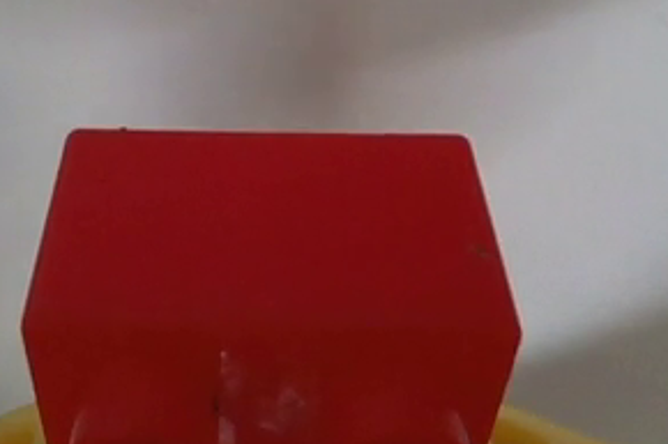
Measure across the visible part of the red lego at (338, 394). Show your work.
Physical span ≈ 3.1 cm
Opposite edges: (38, 394), (501, 394)
Span in the image = 501 - 38 = 463 px
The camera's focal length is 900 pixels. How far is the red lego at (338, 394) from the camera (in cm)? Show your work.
Depth = focal length · physical span / span in the image = 900 · 3.1 / 463 = 6.0 cm
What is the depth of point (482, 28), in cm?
12.8
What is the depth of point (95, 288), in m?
0.06
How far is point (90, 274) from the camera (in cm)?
6.0
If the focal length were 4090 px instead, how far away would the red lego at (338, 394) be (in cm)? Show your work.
Depth = focal length · physical span / span in the image = 4090 · 3.1 / 463 = 27.4 cm
